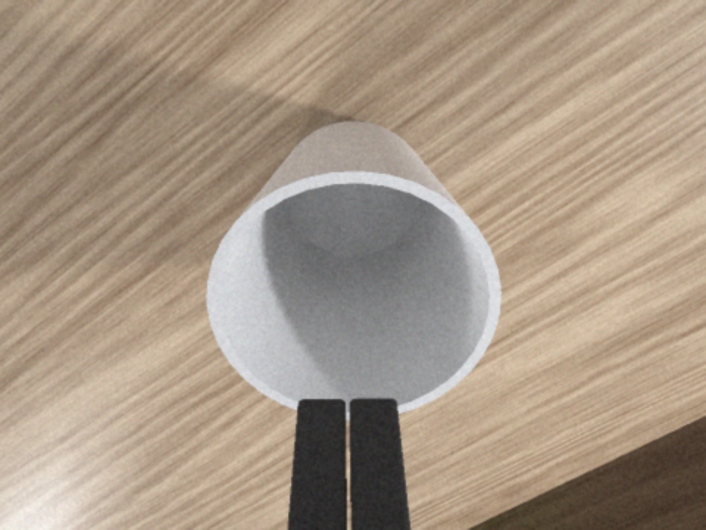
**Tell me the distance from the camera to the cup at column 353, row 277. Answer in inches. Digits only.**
9.4

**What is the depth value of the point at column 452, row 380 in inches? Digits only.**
7.2

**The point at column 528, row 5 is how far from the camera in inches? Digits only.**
8.2

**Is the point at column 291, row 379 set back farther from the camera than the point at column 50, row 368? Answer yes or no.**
no

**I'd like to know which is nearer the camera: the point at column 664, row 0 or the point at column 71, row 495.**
point at column 664, row 0

